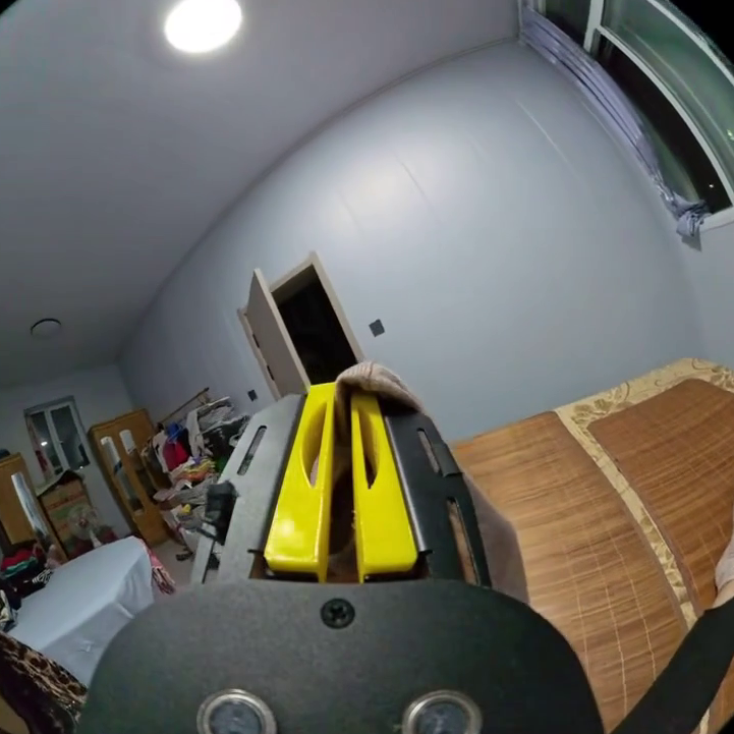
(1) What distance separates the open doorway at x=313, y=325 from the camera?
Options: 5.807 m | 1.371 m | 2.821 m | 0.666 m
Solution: 2.821 m
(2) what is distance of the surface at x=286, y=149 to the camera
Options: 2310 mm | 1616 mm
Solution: 2310 mm
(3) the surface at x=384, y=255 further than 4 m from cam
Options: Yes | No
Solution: No
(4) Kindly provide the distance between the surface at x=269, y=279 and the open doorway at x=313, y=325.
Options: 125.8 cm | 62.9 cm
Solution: 62.9 cm
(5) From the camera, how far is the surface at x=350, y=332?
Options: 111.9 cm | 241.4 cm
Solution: 241.4 cm
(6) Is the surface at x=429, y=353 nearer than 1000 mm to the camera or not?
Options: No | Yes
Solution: No
